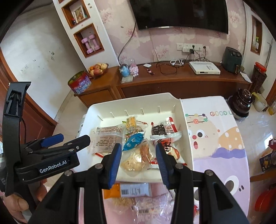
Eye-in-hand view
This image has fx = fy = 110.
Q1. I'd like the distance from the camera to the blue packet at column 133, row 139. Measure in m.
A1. 0.269 m.

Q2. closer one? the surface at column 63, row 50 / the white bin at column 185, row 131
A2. The white bin at column 185, row 131.

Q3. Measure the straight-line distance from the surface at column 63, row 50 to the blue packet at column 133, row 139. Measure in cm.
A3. 268.4 cm.

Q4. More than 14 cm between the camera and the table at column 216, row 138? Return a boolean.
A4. True

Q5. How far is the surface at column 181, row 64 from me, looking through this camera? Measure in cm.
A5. 102.7 cm.

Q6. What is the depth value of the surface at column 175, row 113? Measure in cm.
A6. 33.9 cm.

